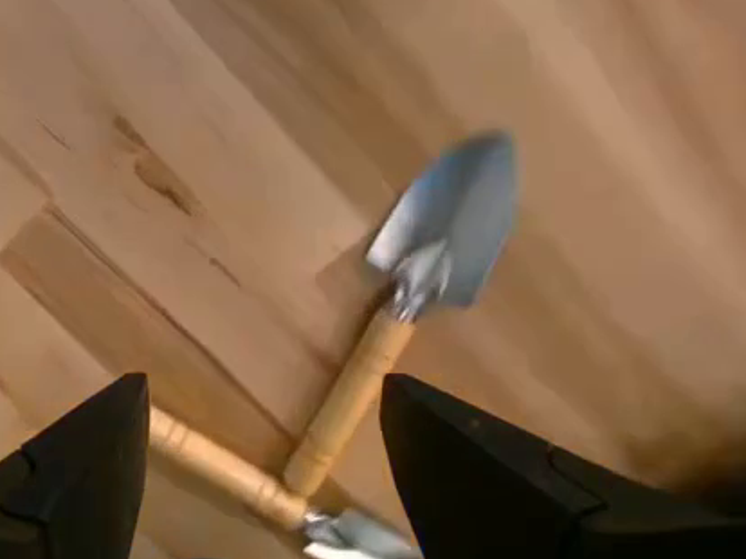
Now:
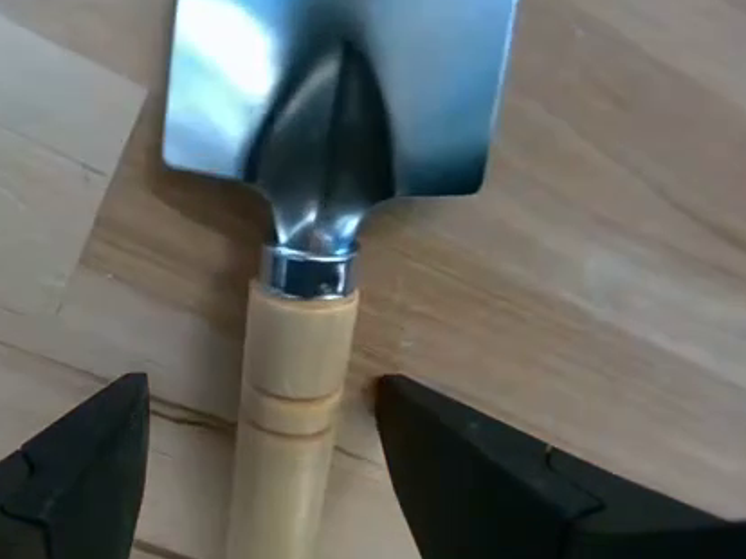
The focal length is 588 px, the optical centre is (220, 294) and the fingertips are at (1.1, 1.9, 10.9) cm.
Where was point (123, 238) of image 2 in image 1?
[333, 277]
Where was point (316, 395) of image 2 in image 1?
[389, 356]
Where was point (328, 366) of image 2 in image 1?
[396, 348]
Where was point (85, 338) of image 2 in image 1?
[299, 308]
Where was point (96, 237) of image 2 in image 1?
[322, 273]
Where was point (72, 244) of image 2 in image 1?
[313, 271]
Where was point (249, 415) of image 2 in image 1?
[353, 359]
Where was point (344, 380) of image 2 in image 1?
[392, 359]
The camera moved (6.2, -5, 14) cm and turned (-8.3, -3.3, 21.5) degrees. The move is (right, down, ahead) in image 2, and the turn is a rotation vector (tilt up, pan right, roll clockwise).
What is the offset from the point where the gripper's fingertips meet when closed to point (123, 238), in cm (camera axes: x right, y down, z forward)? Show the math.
In image 1: (333, 277)
Lens distortion: small
With the camera's turn undone = (333, 277) rotated by (8.3, 3.3, -21.5) degrees = (340, 144)
Disparity in x = 340 - 123 = 217 px
Pixels from centre = 340 - 220 = 120 px
Depth = (focal length * move right - pixels from centre * move ahead) / disparity = (588 * 6.2 - 120 * 14) / 217 = (3645.6 - 1680) / 217 = 1965.6 / 217 = 9.1 cm
Right of the camera = (x - centre x) * depth / focal length = (123 - 220) * 9.1 / 588 = -1.5 cm
Down from the camera = (y - centre y) * depth / focal length = (238 - 294) * 9.1 / 588 = -0.9 cm
From the fingertips = (right, down, depth) - fingertips = (-1.5, -0.9, 9.1) - (1.1, 1.9, 10.9) = (-2.6, -2.8, -1.8) cm
Between the fingers? no
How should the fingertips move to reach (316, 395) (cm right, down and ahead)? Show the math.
In image 1: (389, 356)
Lens distortion: small
With the camera's turn undone = (389, 356) rotated by (8.3, 3.3, -21.5) degrees = (421, 199)
Disparity in y = 199 - 395 = -196 px
Pixels from centre = 199 - 294 = -95 px
Depth = (focal length * move down - pixels from centre * move ahead) / disparity = (588 * (-5) - (-95) * 14) / (-196) = (-2940 - (-1330)) / (-196) = -1610 / (-196) = 8.2 cm
Right of the camera = (x - centre x) * depth / focal length = (316 - 220) * 8.2 / 588 = 1.3 cm
Down from the camera = (y - centre y) * depth / focal length = (395 - 294) * 8.2 / 588 = 1.4 cm
From the fingertips = (right, down, depth) - fingertips = (1.3, 1.4, 8.2) - (1.1, 1.9, 10.9) = (0.2, -0.5, -2.7) cm
Between the fingers? maybe
